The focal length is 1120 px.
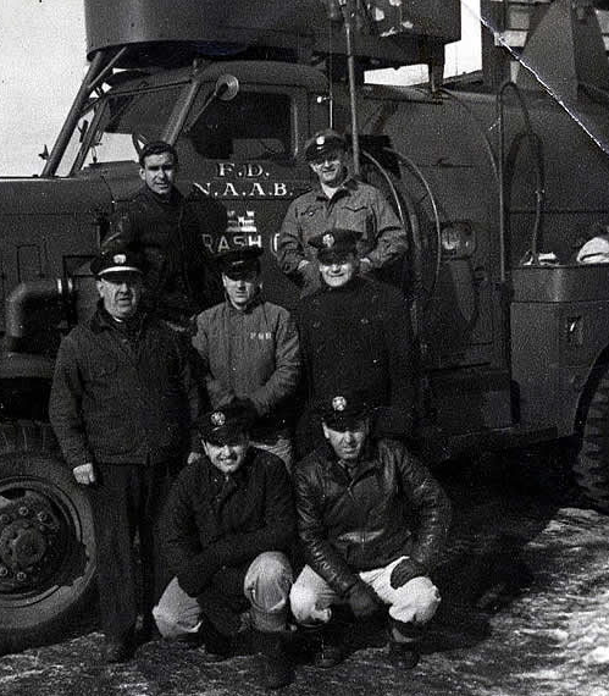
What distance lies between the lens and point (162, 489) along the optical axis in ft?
15.6

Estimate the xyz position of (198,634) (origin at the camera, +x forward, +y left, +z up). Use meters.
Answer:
(4.70, 0.45, -1.20)

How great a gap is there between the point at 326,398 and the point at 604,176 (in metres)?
3.19

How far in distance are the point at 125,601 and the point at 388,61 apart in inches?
145

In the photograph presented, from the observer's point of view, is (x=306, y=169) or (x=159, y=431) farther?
(x=306, y=169)

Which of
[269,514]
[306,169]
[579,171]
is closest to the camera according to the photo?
[269,514]

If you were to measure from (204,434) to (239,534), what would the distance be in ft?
1.45

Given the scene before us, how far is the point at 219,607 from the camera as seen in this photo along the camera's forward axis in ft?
14.9

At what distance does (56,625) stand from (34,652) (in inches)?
5.6

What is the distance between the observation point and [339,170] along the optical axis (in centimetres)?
546

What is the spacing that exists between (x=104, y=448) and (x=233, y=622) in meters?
0.88

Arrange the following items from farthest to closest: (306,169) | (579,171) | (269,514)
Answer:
(579,171) → (306,169) → (269,514)

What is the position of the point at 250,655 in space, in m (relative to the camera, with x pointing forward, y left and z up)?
(4.75, 0.23, -1.30)

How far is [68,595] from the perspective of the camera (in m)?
4.88

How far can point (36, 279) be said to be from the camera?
5.16 m

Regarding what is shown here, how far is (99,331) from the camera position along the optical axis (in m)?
4.62

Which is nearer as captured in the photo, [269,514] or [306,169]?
[269,514]

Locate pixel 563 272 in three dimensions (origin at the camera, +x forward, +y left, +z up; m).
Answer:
(6.37, -1.47, 0.43)

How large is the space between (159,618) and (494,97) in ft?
13.2

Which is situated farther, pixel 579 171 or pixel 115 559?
pixel 579 171

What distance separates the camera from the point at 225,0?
5990mm

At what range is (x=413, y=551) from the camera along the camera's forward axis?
4577 mm

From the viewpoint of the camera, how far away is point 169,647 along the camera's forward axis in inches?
191
